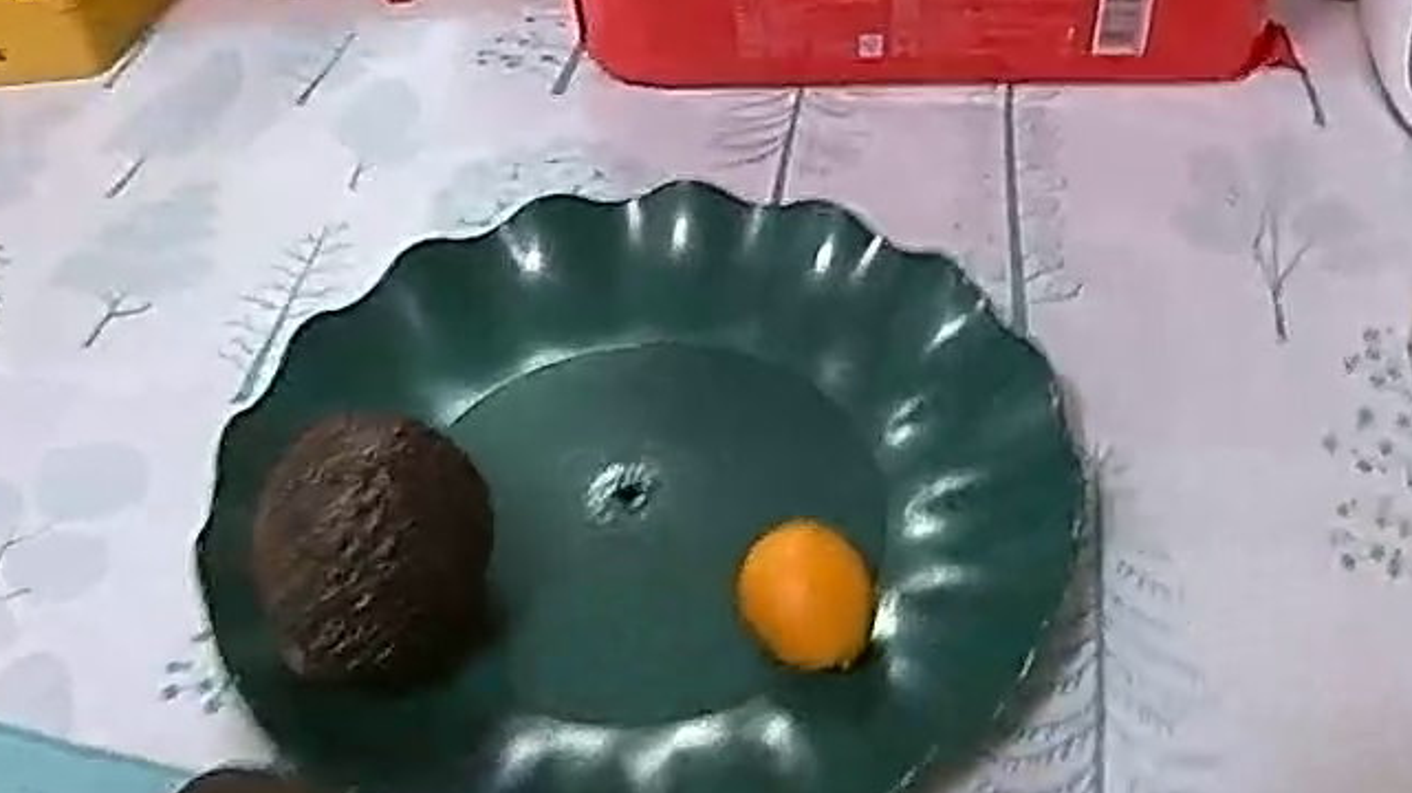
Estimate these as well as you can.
Input: Which word should go in the gap of 'in real life, the dark bumpy avocado @ (x=375, y=509) is ___ than the dark green scalloped plate @ (x=681, y=371)', bigger or smaller?
Output: Smaller.
Input: For the sentence 'the dark bumpy avocado @ (x=375, y=509) is ___ than the dark green scalloped plate @ (x=681, y=371)', which word would give a correct statement, bigger or smaller?
Output: Smaller.
